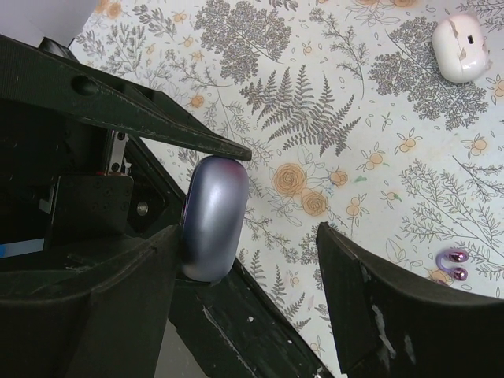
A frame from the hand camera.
Measured at the fingertips, my distance to the shiny purple earbud seen at <457, 256> is 23.9 cm.
